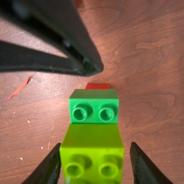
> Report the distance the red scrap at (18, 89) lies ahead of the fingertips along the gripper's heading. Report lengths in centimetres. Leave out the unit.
8.7
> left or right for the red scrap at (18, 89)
left
